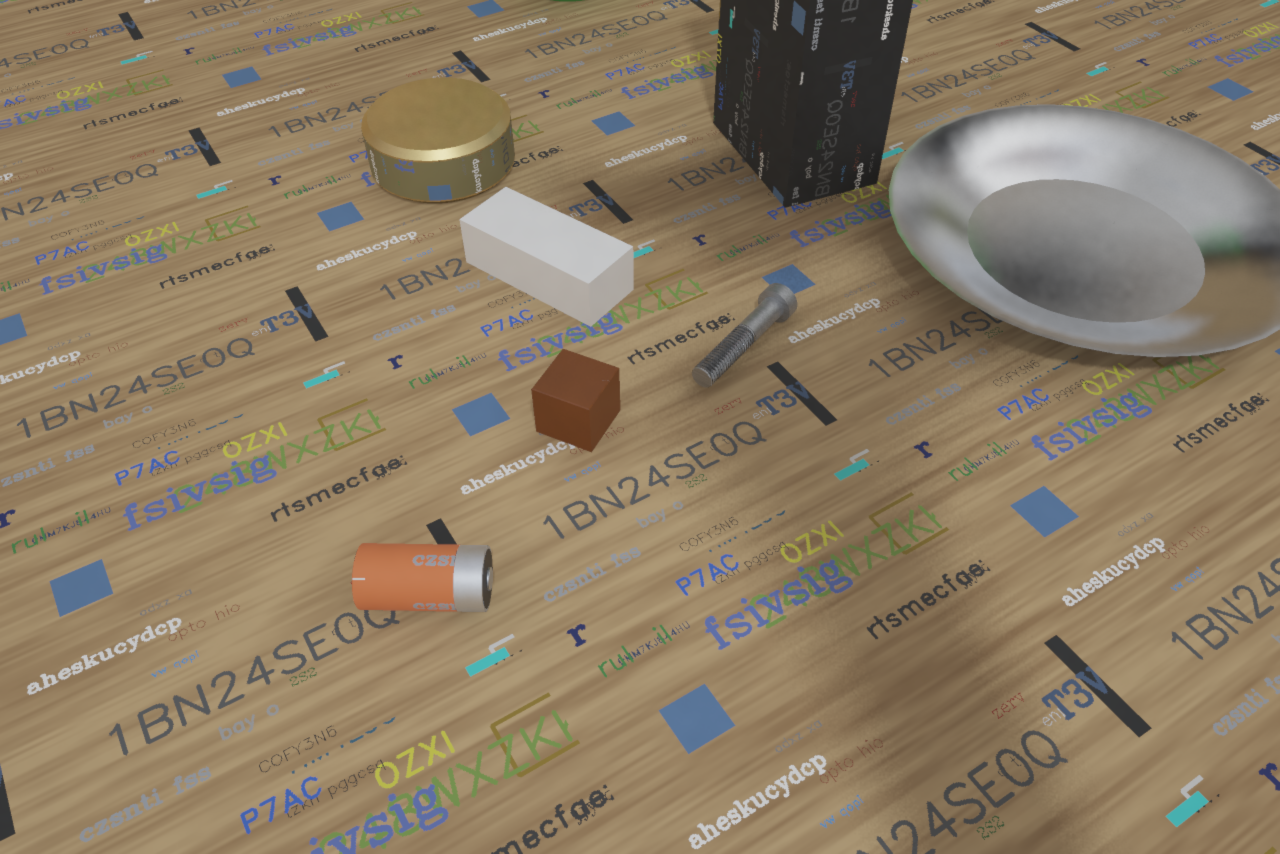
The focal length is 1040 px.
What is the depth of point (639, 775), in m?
0.367
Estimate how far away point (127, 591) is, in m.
0.419
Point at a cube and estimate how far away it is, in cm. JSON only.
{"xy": [576, 399], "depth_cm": 45.0}
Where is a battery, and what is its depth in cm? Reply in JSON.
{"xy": [422, 577], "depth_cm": 39.4}
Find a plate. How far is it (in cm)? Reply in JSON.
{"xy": [1095, 229], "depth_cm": 56.8}
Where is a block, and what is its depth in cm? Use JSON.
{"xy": [548, 255], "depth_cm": 51.7}
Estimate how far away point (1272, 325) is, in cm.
48.6
